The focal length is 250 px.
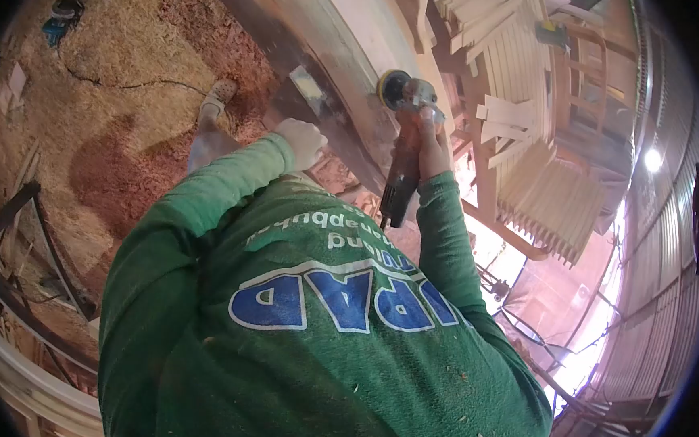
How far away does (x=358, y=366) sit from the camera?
139mm

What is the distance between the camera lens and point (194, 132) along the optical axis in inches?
34.68

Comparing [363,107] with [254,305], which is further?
[363,107]

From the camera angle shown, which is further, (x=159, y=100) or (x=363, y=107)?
(x=159, y=100)

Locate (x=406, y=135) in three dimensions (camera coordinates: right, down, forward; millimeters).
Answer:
(94, -136, 386)

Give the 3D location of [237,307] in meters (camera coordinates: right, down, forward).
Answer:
(-0.078, 0.063, 0.152)

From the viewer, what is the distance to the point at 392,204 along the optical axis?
43.3 centimetres

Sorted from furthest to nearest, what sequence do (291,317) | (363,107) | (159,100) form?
(159,100) > (363,107) > (291,317)

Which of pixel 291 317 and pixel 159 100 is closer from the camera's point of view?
pixel 291 317

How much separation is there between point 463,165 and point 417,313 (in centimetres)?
337.3

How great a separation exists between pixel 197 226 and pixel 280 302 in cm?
15.6

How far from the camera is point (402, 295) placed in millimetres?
212

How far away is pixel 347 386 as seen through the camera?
0.416 ft

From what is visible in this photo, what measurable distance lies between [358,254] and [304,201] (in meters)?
0.11

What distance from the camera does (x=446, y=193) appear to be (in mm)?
359

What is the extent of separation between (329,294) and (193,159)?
577mm

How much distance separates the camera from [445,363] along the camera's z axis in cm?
15.7

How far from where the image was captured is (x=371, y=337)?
0.16 metres

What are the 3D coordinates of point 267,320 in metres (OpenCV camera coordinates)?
(-0.052, 0.066, 0.145)

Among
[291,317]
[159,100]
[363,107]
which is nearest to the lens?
[291,317]

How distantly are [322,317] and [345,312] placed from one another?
2.1 centimetres

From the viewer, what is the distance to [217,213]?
268 millimetres

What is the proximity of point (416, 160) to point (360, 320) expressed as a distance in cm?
29.3
